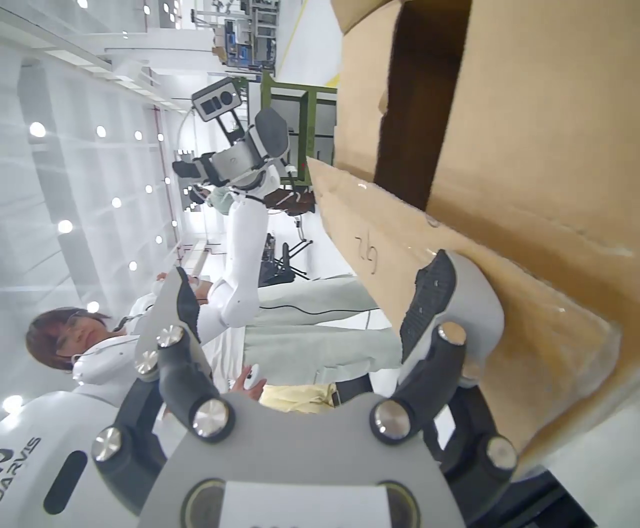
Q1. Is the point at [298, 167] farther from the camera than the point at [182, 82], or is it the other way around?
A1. The point at [182, 82].

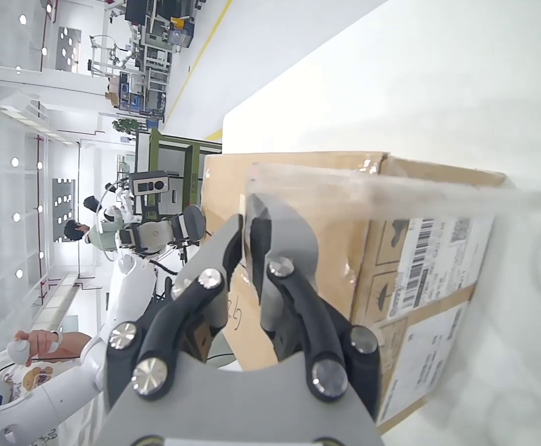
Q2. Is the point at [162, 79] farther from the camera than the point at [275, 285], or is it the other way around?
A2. The point at [162, 79].

